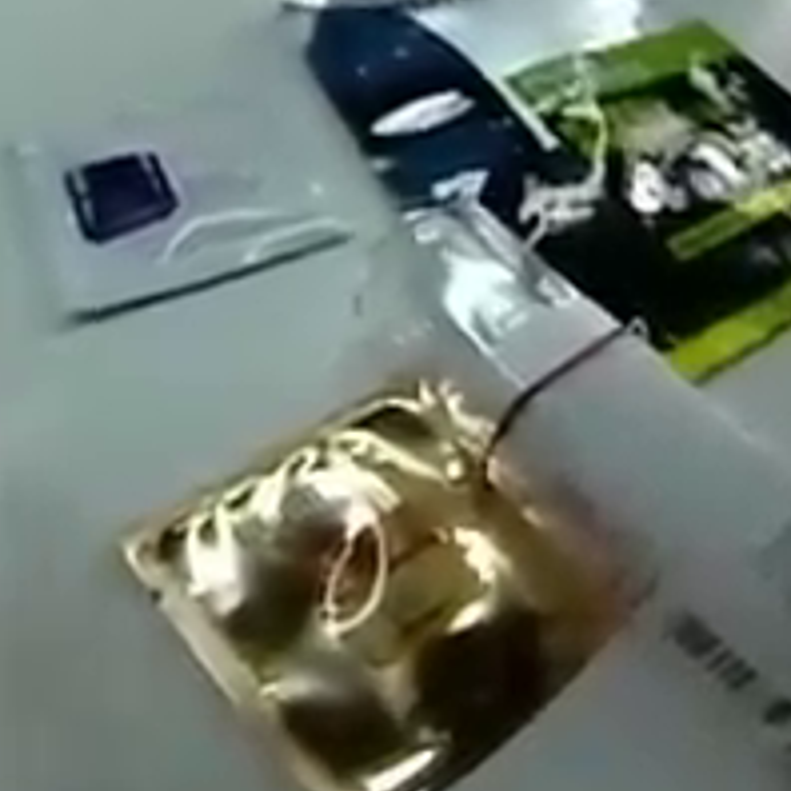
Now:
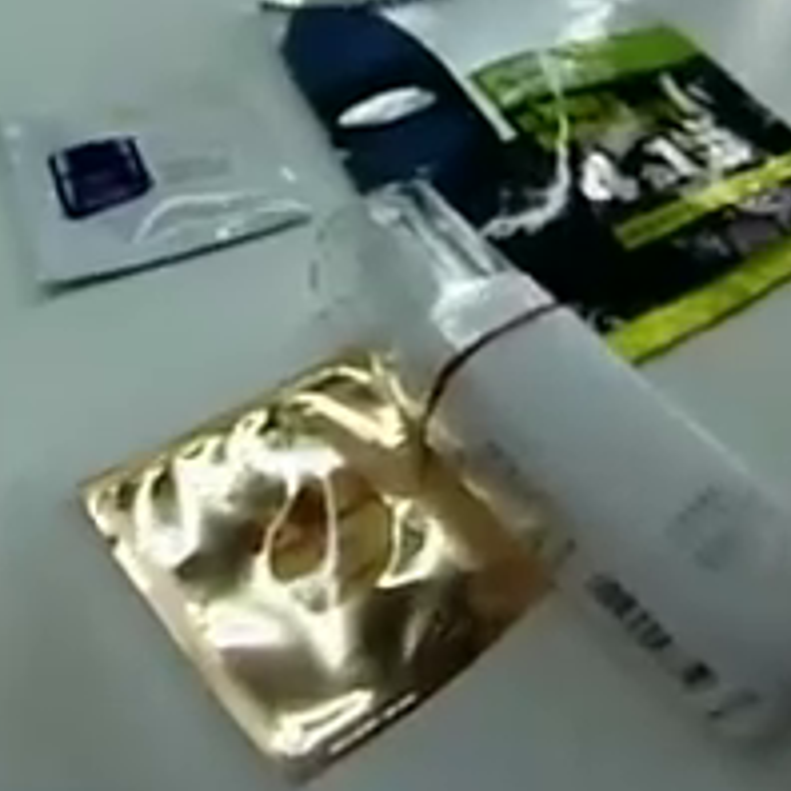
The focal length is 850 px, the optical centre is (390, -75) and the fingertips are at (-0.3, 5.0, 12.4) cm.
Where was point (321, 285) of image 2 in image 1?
[365, 310]
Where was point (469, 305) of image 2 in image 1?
[532, 333]
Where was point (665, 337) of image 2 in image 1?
[721, 355]
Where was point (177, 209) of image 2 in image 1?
[206, 229]
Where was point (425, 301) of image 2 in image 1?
[482, 328]
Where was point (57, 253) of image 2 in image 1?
[81, 279]
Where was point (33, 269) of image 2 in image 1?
[56, 297]
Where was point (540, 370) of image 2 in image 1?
[612, 401]
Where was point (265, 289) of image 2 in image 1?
[305, 315]
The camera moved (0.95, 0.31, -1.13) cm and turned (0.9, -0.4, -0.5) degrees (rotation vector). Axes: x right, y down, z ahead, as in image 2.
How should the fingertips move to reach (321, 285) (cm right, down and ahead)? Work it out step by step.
Match in image 1: (365, 310)
Lens distortion: large, but it mostly cancels out here
Corrected for the turn = (365, 310) rotated by (-0.9, 0.4, 0.5) degrees = (367, 326)
Disparity in x = 367 - 321 = 46 px
Pixels from centre = 367 - 390 = -23 px
Depth = (focal length * move right - pixels from centre * move ahead) / disparity = (850 * 0.95 - (-23) * (-1.13)) / 46 = (807.5 - 25.99) / 46 = 781.51 / 46 = 17.0 cm
Right of the camera: about -1.5 cm
Down from the camera: about 7.7 cm
Offset = (right, down, depth) - fingertips = (-1.5, 7.7, 17.0) - (-0.3, 5.0, 12.4) = (-1.2, 2.7, 4.6) cm
Is that point where the fingertips would close? no
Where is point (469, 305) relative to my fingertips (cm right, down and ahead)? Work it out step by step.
Match in image 1: (532, 333)
Lens distortion: too large to triangulate
Estimated depth: about 13.4 cm
Right of the camera: about 1.3 cm
Down from the camera: about 6.5 cm
Offset = (right, down, depth) - fingertips = (1.3, 6.5, 13.4) - (-0.3, 5.0, 12.4) = (1.6, 1.5, 1.0) cm
Is that point where the fingertips would close? maybe
